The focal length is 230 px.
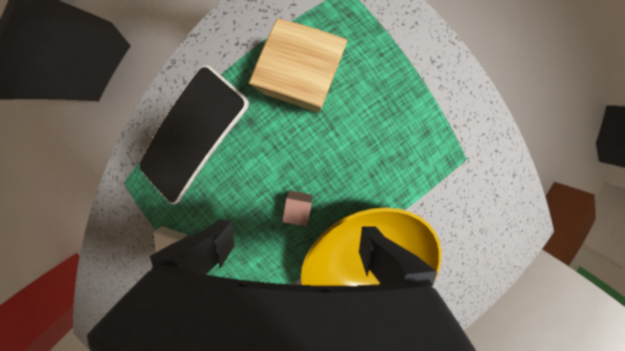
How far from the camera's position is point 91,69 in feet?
2.274

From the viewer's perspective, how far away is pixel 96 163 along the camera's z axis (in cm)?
97.4

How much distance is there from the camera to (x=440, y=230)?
23.2 cm

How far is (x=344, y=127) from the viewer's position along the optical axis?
0.210 meters

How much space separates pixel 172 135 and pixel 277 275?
0.193 metres

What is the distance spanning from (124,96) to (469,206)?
4.816ft

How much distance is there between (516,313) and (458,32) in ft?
3.907

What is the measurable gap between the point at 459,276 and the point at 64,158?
2171mm

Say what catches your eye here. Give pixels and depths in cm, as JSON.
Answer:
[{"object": "bowl", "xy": [344, 246], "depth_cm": 22.9}, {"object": "cube", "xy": [298, 64], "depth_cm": 14.8}, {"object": "block", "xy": [297, 208], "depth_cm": 19.7}, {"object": "phone", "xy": [191, 133], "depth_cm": 20.4}]

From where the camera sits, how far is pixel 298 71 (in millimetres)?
149

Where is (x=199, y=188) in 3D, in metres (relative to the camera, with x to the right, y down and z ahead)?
(-0.120, 0.014, 0.223)

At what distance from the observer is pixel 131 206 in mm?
231

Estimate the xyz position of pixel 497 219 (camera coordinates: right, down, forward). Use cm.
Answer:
(24.5, 5.9, 23.0)

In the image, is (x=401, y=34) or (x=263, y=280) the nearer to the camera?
(x=401, y=34)

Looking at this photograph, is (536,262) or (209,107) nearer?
(209,107)

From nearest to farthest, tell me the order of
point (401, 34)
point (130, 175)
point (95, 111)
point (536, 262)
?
point (401, 34) < point (130, 175) < point (536, 262) < point (95, 111)

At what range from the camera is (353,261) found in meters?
0.233

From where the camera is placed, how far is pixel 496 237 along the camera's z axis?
235 millimetres
